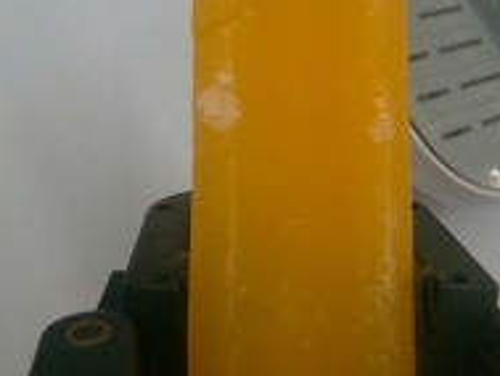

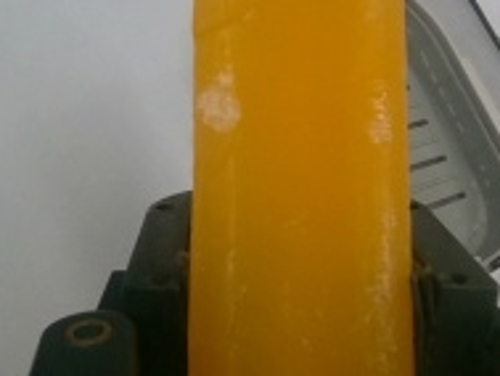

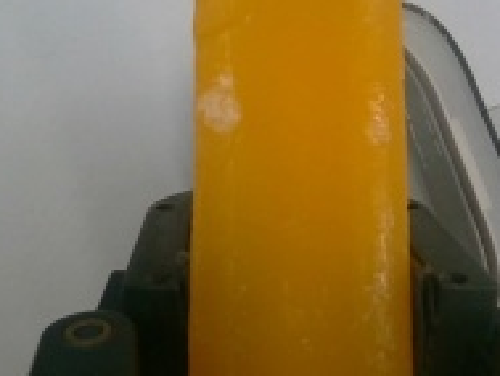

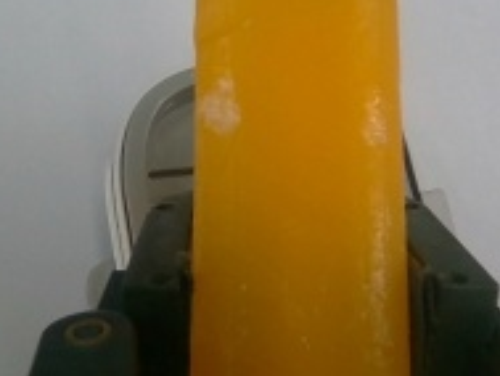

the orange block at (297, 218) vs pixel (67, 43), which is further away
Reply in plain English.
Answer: Farther: pixel (67, 43)
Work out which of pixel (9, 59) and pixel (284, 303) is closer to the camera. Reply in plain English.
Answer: That's pixel (284, 303).
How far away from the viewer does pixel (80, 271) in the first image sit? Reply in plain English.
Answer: Around 22.1 cm.
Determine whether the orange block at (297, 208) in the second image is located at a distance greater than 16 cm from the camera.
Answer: No
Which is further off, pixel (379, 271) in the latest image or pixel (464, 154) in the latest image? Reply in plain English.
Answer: Probably pixel (464, 154) in the latest image.
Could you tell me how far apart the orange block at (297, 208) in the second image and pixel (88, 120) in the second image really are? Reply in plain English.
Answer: Approximately 19.0 cm.
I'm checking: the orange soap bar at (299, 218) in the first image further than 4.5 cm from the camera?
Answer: Yes
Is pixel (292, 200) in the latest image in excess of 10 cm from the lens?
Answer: No
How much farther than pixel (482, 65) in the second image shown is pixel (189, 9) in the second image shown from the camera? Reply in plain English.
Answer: 5.3 cm.
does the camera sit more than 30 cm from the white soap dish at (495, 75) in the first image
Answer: No
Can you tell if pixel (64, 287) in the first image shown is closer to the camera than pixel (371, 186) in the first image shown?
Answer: No
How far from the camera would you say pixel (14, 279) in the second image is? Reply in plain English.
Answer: The camera is 22.6 cm from pixel (14, 279) in the second image.
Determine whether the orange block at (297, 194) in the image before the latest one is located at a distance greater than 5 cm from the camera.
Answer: Yes
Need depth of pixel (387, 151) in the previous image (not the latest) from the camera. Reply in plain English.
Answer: Estimated at 7.8 cm.
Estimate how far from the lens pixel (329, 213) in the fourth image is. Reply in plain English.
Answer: Roughly 7.6 cm.
